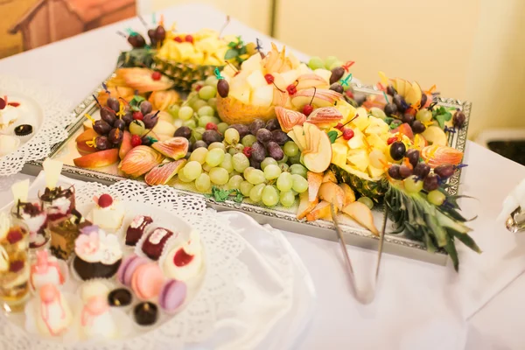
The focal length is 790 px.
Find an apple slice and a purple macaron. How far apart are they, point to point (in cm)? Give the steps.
Apple slice: pixel (97, 159), depth ≈ 107.1 cm
Purple macaron: pixel (172, 295), depth ≈ 83.3 cm
Gap across the image ≈ 19.6 cm
Depth gap = 107.1 - 83.3 = 23.8 cm
Total distance = √(gap across the image² + depth gap²) = √(19.6² + 23.8²) = 30.8 cm
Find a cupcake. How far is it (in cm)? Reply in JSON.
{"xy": [96, 254], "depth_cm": 87.2}
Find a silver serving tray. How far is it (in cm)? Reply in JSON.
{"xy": [267, 213], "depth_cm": 100.7}
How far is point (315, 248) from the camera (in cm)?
98.4
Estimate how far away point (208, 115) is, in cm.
117.3
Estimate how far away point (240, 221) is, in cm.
98.8
